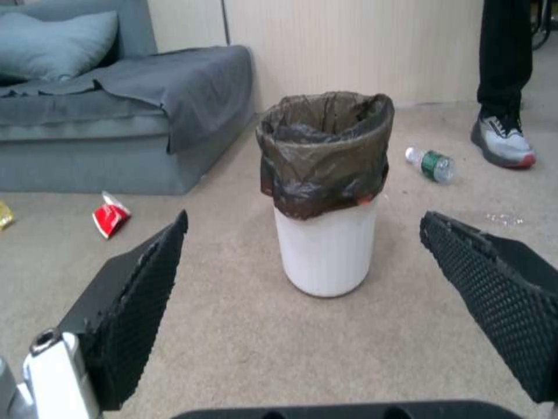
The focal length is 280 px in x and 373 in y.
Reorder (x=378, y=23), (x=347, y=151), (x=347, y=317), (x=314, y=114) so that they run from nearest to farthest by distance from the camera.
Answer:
(x=347, y=151) → (x=347, y=317) → (x=314, y=114) → (x=378, y=23)

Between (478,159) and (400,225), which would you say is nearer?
(400,225)

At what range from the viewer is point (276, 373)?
1.550 feet

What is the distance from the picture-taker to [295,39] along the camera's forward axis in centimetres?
149.2

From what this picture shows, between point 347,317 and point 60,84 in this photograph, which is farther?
point 60,84

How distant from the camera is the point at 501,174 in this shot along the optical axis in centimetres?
85.3

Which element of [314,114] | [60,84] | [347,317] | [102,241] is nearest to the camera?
[347,317]

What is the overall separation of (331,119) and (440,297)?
358mm

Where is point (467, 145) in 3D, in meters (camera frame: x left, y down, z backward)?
(-0.689, -0.189, -1.030)

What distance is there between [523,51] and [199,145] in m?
1.103

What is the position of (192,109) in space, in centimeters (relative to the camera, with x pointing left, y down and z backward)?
(29.0, -26.8, -96.8)

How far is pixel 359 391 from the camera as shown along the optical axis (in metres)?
0.434

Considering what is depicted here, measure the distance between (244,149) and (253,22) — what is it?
58.8cm

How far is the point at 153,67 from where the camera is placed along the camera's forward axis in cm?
119.0

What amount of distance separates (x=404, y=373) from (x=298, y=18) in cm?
137.3

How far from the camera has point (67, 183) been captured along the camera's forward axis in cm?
118.6

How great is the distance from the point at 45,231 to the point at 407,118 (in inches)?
58.09

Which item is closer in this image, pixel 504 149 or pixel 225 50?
pixel 504 149

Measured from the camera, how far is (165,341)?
0.548 metres

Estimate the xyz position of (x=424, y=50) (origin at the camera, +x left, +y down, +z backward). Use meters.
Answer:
(-0.710, -0.599, -1.375)

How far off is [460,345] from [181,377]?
470 mm

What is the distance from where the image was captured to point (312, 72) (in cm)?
154.3

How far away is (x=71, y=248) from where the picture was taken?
2.741ft
